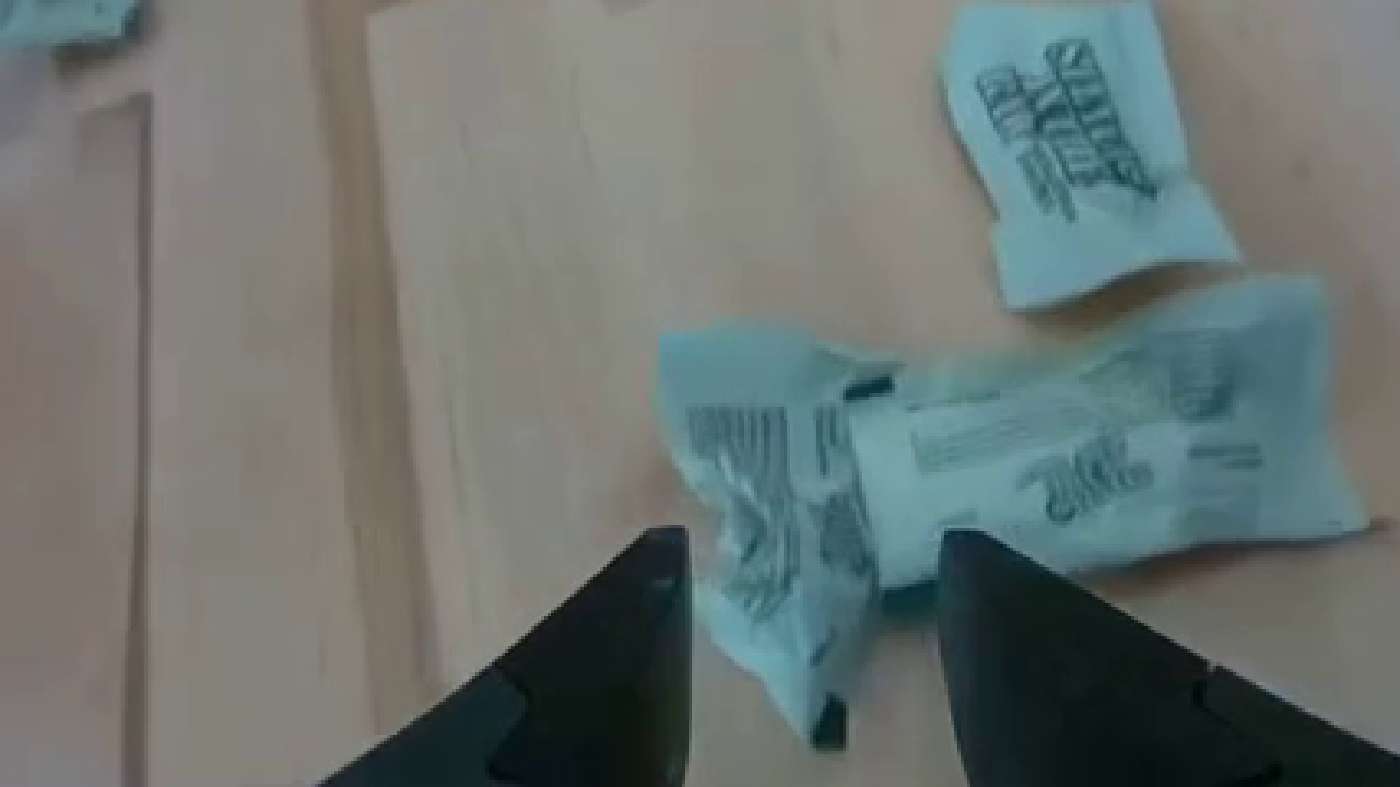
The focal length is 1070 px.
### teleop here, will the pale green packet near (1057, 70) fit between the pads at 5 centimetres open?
yes

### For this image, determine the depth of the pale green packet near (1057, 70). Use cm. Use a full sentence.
The estimated depth of the pale green packet near (1057, 70) from the camera is 16 centimetres.

